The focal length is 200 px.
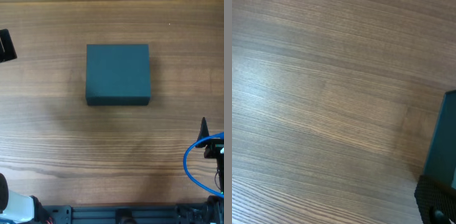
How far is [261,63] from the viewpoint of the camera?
36.8cm

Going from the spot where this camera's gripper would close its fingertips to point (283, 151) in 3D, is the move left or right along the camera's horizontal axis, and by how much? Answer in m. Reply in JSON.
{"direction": "left", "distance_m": 0.102}

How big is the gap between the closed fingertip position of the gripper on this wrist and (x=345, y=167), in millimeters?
294

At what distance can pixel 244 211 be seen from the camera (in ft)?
1.159

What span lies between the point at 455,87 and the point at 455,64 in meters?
0.046

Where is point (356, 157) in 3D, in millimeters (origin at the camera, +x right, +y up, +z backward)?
(23, -86, -383)

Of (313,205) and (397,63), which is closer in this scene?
(313,205)

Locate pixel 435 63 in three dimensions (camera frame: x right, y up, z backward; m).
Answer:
(0.175, 0.094, -0.410)

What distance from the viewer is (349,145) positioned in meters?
0.383

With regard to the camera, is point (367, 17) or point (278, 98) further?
point (367, 17)

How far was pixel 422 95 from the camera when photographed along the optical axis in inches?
15.92

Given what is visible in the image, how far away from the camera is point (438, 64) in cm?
41.1

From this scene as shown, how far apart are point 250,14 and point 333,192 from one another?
1.224ft

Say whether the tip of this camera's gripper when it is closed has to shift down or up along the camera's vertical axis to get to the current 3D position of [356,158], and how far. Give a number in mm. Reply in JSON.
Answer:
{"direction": "down", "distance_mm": 53}

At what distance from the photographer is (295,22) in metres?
0.380

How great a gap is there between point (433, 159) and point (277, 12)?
40.1cm

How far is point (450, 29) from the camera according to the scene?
0.417 meters

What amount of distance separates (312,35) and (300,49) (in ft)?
0.121

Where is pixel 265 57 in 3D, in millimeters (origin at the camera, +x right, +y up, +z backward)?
(-150, 104, -370)

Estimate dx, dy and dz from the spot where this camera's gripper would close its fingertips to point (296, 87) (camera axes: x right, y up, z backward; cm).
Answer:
(-7.9, 7.9, -28.0)

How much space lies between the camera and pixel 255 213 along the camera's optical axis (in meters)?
0.356

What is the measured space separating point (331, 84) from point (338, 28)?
110mm

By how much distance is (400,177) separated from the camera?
392mm

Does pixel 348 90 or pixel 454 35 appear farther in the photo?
pixel 454 35

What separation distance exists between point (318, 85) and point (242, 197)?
9.86 inches
